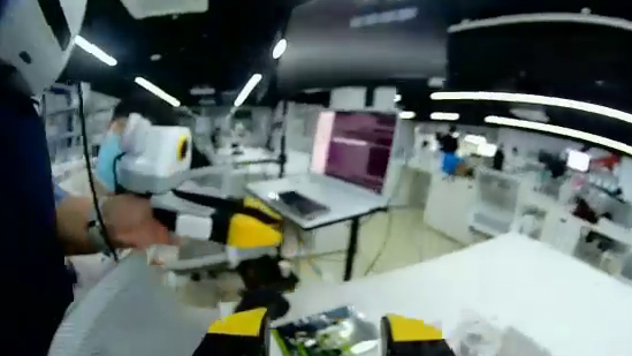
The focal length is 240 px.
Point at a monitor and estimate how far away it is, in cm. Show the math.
Location: (352, 144)
Endpoints: (346, 181), (359, 112)
Span in the image = √((359 - 346)² + (181 - 112)²) = 70 px
True span ≈ 21.1 cm
Depth = focal length · true span / span in the image = 240 · 21.1 / 70 = 72.3 cm
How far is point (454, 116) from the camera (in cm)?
425.7
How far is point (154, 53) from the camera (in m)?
2.602
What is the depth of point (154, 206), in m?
0.196
